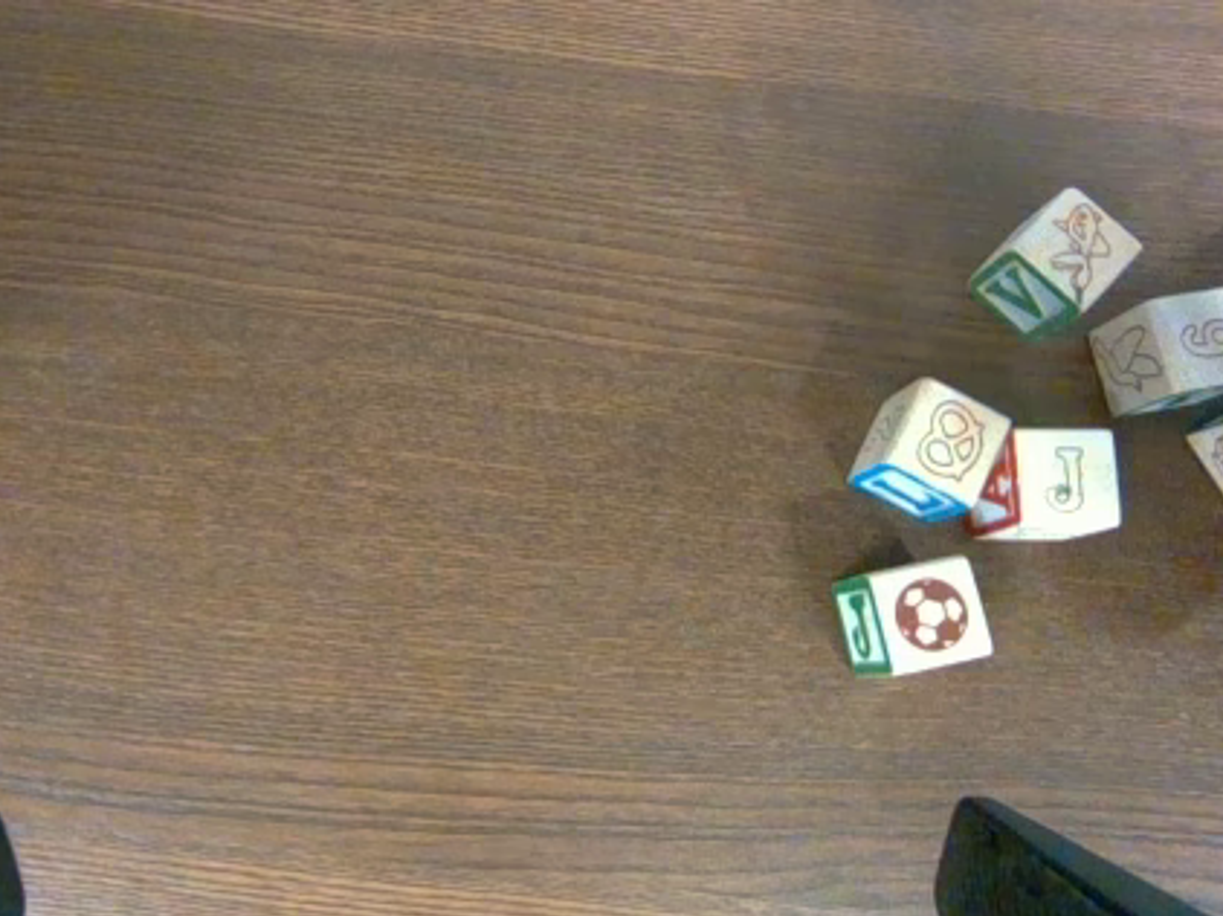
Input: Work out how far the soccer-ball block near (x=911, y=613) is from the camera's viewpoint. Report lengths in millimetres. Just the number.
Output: 271
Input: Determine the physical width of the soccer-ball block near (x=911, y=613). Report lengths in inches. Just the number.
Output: 1.5
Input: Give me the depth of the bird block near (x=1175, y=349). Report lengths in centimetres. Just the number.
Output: 28.5
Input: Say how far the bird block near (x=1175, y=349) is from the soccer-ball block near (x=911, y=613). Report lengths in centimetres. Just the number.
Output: 12.0
